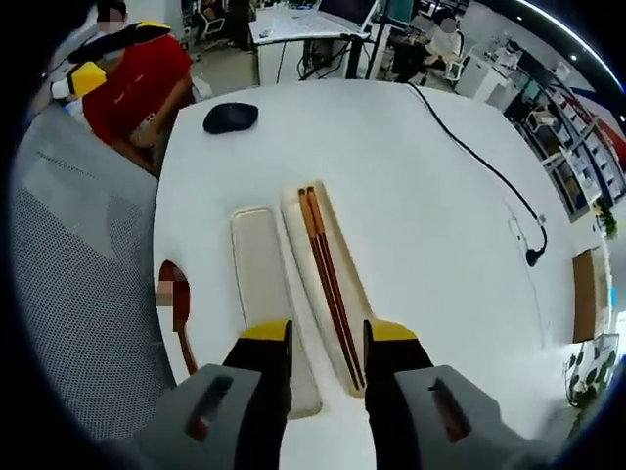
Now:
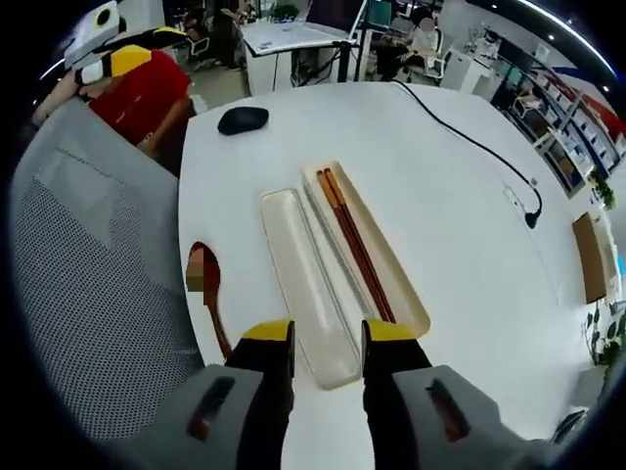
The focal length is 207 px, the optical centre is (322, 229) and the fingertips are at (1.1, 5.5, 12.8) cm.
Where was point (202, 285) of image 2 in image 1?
[172, 303]
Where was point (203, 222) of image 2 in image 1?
[176, 235]
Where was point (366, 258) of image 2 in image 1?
[336, 293]
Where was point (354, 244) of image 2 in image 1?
[326, 277]
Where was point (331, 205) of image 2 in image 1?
[307, 231]
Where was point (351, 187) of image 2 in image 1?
[332, 213]
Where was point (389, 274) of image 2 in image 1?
[359, 313]
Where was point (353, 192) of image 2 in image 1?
[333, 218]
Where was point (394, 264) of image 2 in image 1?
[365, 305]
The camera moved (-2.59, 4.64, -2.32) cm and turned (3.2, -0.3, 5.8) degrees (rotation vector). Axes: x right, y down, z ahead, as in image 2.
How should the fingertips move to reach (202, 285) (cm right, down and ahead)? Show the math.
In image 1: (172, 303)
Lens distortion: too large to triangulate
Depth ≈ 19.6 cm
Right of the camera ≈ -13.3 cm
Down from the camera ≈ 6.2 cm
Offset = (right, down, depth) - fingertips = (-13.3, 6.2, 19.6) - (1.1, 5.5, 12.8) = (-14.4, 0.7, 6.8) cm
Between the fingers? no
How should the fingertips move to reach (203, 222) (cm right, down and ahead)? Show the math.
In image 1: (176, 235)
Lens distortion: too large to triangulate
Depth ≈ 24.4 cm
Right of the camera ≈ -15.9 cm
Down from the camera ≈ -0.9 cm
Offset = (right, down, depth) - fingertips = (-15.9, -0.9, 24.4) - (1.1, 5.5, 12.8) = (-17.0, -6.4, 11.6) cm
Between the fingers? no
